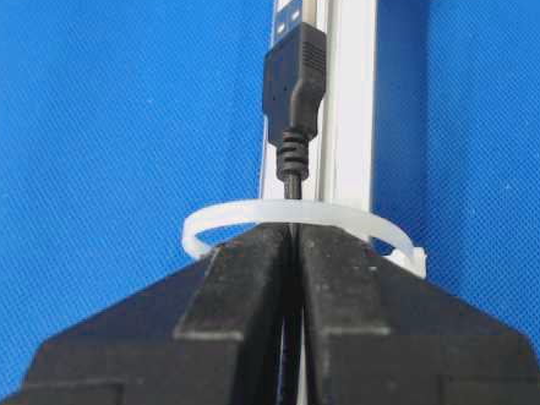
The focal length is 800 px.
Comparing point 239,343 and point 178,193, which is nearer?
point 239,343

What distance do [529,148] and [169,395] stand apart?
0.199m

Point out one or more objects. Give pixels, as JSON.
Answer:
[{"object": "wire", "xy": [292, 100]}]

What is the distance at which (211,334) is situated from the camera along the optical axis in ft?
0.302

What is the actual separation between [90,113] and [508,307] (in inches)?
5.51

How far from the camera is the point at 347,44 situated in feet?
0.764

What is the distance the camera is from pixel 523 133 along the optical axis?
0.832 ft

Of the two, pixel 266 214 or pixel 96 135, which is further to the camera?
pixel 96 135

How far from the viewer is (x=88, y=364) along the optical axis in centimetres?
8.6

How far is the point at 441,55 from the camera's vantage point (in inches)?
10.35

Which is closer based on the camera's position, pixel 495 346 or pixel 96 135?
pixel 495 346

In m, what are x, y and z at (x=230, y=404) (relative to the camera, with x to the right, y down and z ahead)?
(-0.004, 0.021, 0.083)

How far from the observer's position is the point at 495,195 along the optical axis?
24.5 centimetres

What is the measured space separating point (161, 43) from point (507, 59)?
4.52 inches

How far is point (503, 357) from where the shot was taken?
86 mm

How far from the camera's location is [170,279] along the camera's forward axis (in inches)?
4.53

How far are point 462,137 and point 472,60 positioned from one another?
0.096 ft

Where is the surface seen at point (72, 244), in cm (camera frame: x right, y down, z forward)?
(-5.7, 1.2, 23.2)
